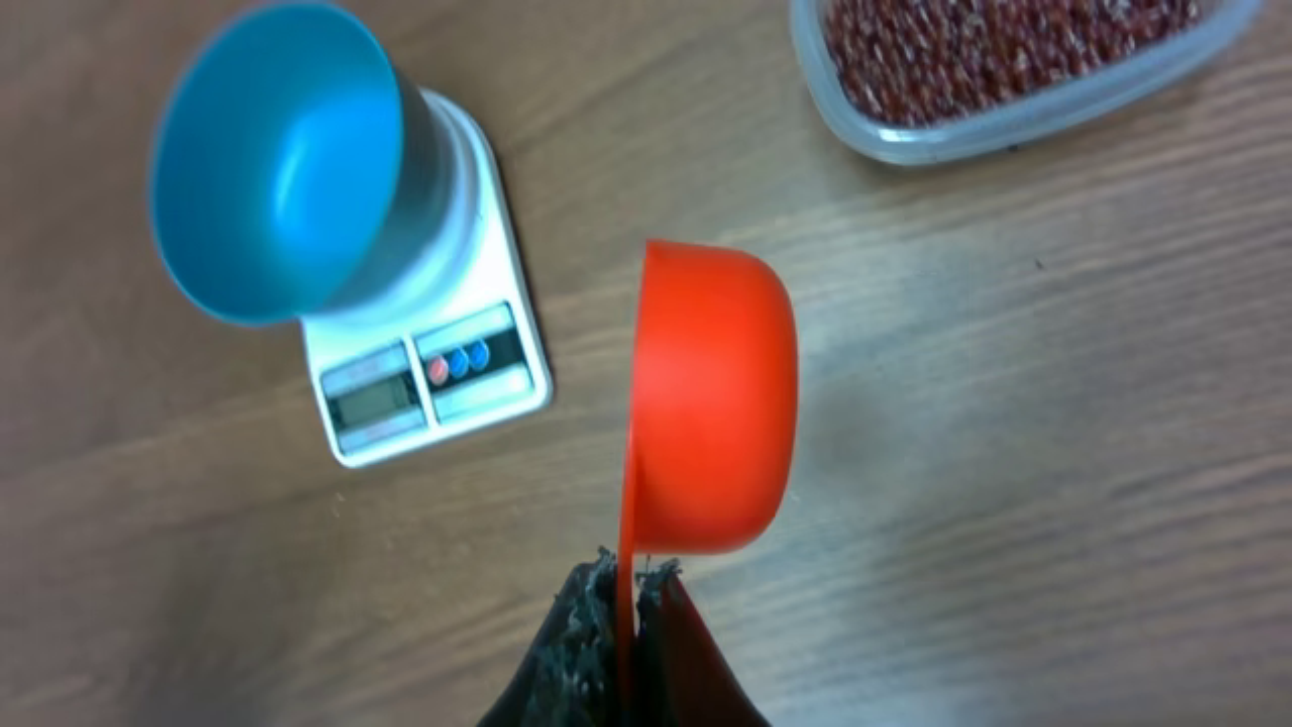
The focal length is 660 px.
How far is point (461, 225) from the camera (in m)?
0.368
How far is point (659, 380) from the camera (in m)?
0.104
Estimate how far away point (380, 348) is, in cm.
39.3
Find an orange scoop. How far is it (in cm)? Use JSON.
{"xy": [715, 352], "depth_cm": 10.7}
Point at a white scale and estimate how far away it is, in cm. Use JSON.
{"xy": [428, 364], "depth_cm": 38.4}
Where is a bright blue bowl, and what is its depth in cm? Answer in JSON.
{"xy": [279, 154], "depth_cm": 39.5}
